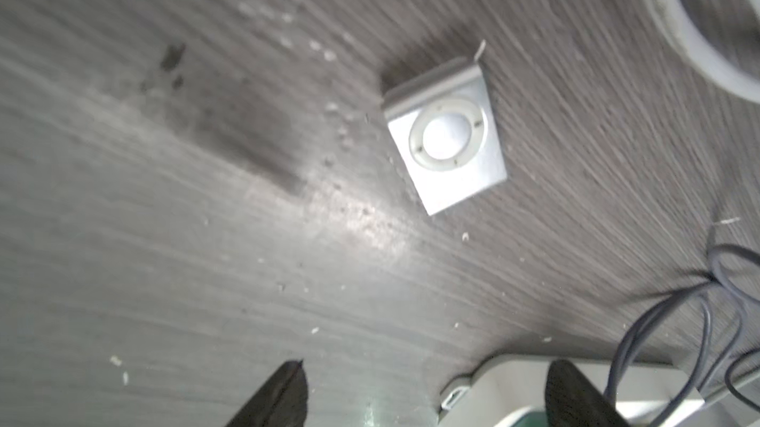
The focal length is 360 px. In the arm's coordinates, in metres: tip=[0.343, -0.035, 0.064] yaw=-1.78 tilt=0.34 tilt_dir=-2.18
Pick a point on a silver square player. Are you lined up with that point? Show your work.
Silver square player: pixel (443, 145)
Spot straight below the gripper: (380, 254)
Offset right in the picture ~ 0.018 m
Offset up in the picture ~ 0.046 m
Picture right, in the arm's axes = (cos(yaw), sin(yaw)) = (cos(-1.78), sin(-1.78)) = (-0.208, -0.978)
Picture up, in the arm's axes = (-sin(yaw), cos(yaw)) = (0.978, -0.208)
Move = offset right * picture right + offset up * picture up = 0.018 * (-0.208, -0.978) + 0.046 * (0.978, -0.208) = (0.041, -0.027) m
New position = tip + move = (0.343, -0.035) + (0.041, -0.027) = (0.384, -0.062) m
Length of the move = sqrt(0.041**2 + (-0.027)**2) = 0.049 m
Lined up (within 0.02 m)? 0.049 >= 0.02, so no
